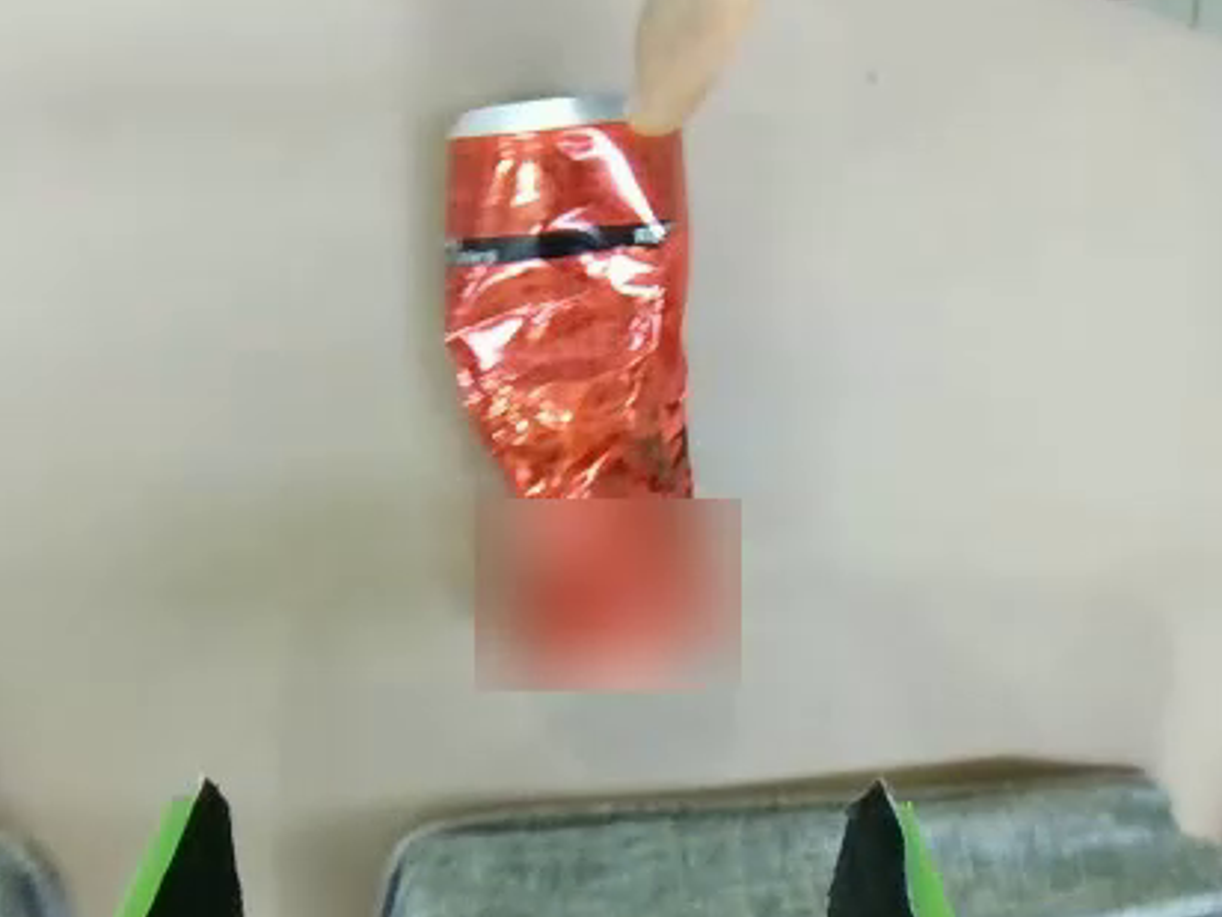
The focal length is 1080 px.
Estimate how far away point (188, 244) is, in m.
0.244
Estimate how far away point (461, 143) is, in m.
0.222
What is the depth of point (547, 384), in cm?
22.9
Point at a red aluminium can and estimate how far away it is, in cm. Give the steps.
Position in the image: (565, 310)
Endpoints: (562, 99), (571, 496)
Size in the image = √((571 - 562)² + (496 - 99)²) = 397 px
Physical size ≈ 8.4 cm
Distance = focal length × physical size / size in the image = 1080 × 8.4 / 397 = 22.9 cm
